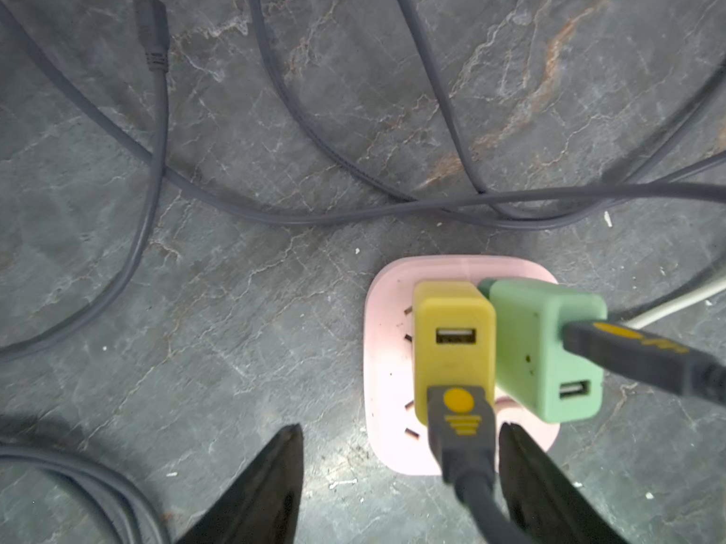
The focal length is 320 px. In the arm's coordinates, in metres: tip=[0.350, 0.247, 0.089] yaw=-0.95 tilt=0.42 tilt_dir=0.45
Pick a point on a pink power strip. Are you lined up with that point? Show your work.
Pink power strip: at (397, 433)
Where the gripper would land: (396, 373)
Gap right in the picture: about 0.001 m
Gap up in the picture: about -0.028 m
Picture right, in the arm's axes = (cos(yaw), sin(yaw)) = (cos(-0.95), sin(-0.95)) = (0.582, -0.813)
Picture up, in the arm's axes = (-sin(yaw), cos(yaw)) = (0.813, 0.582)
Move = gap right * picture right + gap up * picture up = 0.001 * (0.582, -0.813) + (-0.028) * (0.813, 0.582) = (-0.022, -0.017) m
New position = tip + move = (0.350, 0.247) + (-0.022, -0.017) = (0.328, 0.230) m
Length of the move = sqrt((-0.022)^2 + (-0.017)^2) = 0.028 m
Lined up (within 0.02 m)? 0.028 >= 0.02, so no
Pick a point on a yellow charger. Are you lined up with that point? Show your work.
Yellow charger: at (453, 312)
Where the gripper would land: (396, 373)
Gap right in the picture: about 0.016 m
Gap up in the picture: about 0.036 m
Picture right, in the arm's axes = (cos(yaw), sin(yaw)) = (cos(-0.95), sin(-0.95)) = (0.582, -0.813)
Picture up, in the arm's axes = (-sin(yaw), cos(yaw)) = (0.813, 0.582)
Move = gap right * picture right + gap up * picture up = 0.016 * (0.582, -0.813) + 0.036 * (0.813, 0.582) = (0.039, 0.008) m
New position = tip + move = (0.350, 0.247) + (0.039, 0.008) = (0.389, 0.255) m
Length of the move = sqrt(0.039^2 + 0.008^2) = 0.040 m
Lined up (within 0.02 m)? 0.040 >= 0.02, so no
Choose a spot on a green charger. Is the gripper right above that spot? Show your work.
Green charger: at (548, 378)
Where the gripper would land: (396, 373)
Gap right in the picture: about 0.048 m
Gap up in the picture: about 0.015 m
Picture right, in the arm's axes = (cos(yaw), sin(yaw)) = (cos(-0.95), sin(-0.95)) = (0.582, -0.813)
Picture up, in the arm's axes = (-sin(yaw), cos(yaw)) = (0.813, 0.582)
Move = gap right * picture right + gap up * picture up = 0.048 * (0.582, -0.813) + 0.015 * (0.813, 0.582) = (0.040, -0.030) m
New position = tip + move = (0.350, 0.247) + (0.040, -0.030) = (0.390, 0.217) m
Length of the move = sqrt(0.040^2 + (-0.030)^2) = 0.050 m
Lined up (within 0.02 m)? 0.050 >= 0.02, so no
